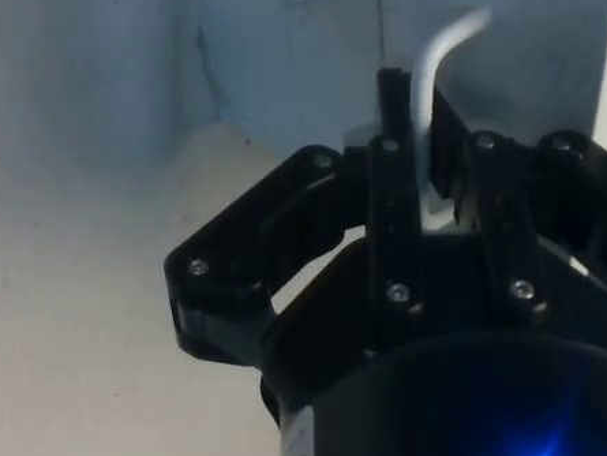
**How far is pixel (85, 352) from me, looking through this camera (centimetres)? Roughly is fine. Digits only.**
61

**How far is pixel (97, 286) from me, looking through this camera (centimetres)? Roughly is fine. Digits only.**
59

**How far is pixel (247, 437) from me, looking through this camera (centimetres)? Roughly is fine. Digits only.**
81

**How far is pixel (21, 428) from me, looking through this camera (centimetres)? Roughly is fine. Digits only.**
61

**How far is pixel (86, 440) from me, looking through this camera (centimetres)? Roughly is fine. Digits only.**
66

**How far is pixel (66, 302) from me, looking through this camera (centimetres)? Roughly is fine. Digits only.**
58

